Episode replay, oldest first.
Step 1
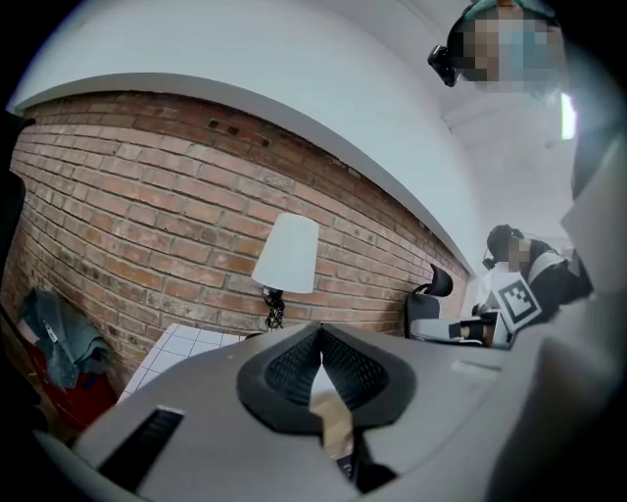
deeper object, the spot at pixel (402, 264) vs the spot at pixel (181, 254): The spot at pixel (402, 264).
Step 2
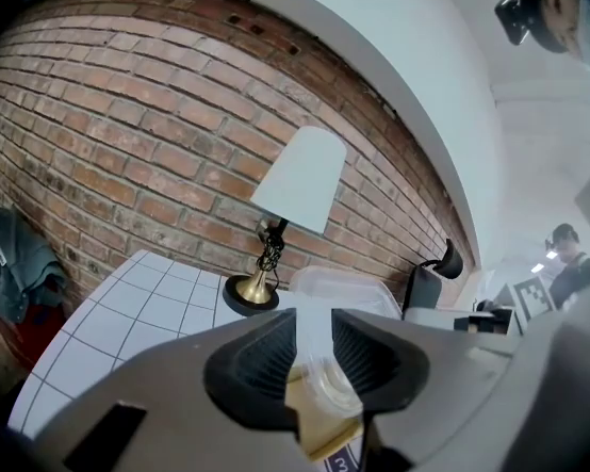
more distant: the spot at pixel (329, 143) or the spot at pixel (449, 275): The spot at pixel (449, 275).
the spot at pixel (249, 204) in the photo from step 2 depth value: 386 millimetres.
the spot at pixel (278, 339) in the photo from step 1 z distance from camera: 81 millimetres.
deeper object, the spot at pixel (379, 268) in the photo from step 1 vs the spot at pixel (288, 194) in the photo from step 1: The spot at pixel (379, 268) in the photo from step 1.
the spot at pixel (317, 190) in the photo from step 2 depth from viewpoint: 263 millimetres.
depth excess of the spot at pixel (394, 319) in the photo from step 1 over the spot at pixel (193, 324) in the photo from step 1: 411 millimetres.
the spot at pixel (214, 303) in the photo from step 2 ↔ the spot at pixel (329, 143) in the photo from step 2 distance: 369 millimetres.
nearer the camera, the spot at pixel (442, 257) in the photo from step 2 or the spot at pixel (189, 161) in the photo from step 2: The spot at pixel (189, 161) in the photo from step 2.
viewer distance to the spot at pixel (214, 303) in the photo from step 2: 292 millimetres.
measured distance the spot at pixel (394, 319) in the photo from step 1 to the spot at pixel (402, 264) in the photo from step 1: 325 millimetres.
